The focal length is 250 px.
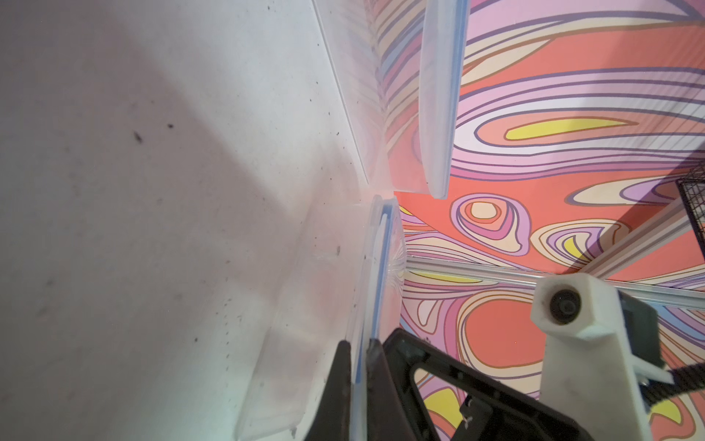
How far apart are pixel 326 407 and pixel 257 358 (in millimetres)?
69

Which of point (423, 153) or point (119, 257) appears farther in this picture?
point (423, 153)

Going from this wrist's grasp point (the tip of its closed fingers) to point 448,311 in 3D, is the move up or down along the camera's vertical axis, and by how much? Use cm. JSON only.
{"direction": "down", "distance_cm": 19.7}

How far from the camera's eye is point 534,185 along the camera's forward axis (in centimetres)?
43.7

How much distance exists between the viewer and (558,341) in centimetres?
14.8

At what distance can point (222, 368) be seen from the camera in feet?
0.322

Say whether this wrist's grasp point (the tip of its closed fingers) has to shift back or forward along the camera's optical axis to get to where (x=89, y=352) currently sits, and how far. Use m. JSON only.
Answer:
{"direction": "back", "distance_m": 0.036}

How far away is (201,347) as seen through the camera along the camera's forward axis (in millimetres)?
89

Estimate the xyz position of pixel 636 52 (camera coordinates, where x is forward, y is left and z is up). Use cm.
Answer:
(26.0, -29.9, 16.3)

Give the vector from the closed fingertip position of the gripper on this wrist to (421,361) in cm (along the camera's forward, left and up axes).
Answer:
(2.3, -3.2, -1.5)

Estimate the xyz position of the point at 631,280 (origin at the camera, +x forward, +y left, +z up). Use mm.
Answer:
(597, -674, -144)

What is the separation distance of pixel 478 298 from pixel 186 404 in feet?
2.465

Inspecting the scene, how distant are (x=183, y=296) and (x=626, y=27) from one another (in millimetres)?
420

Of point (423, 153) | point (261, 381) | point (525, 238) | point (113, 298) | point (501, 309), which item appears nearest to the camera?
point (113, 298)

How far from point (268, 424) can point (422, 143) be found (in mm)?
194

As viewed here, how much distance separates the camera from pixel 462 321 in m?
0.673

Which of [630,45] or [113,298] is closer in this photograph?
[113,298]

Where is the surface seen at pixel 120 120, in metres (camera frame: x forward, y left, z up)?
(0.062, 0.059, 0.023)

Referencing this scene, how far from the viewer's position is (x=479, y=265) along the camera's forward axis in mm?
717

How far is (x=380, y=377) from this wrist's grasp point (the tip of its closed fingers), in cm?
2.3

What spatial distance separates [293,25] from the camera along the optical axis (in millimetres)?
129

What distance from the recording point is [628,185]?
39.7 centimetres

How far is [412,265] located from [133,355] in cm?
75.8

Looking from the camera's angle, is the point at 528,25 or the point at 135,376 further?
the point at 528,25

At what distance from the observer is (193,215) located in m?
0.082

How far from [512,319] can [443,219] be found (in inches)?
13.09

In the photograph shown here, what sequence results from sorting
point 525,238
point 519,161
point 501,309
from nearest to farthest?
1. point 519,161
2. point 525,238
3. point 501,309
